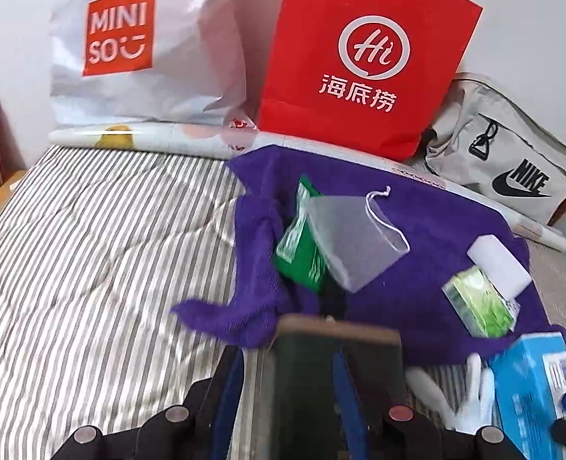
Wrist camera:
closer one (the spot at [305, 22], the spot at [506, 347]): The spot at [506, 347].
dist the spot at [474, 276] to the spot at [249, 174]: 254 mm.
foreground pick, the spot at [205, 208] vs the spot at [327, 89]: The spot at [205, 208].
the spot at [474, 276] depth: 275 mm.
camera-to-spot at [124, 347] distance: 189 mm.
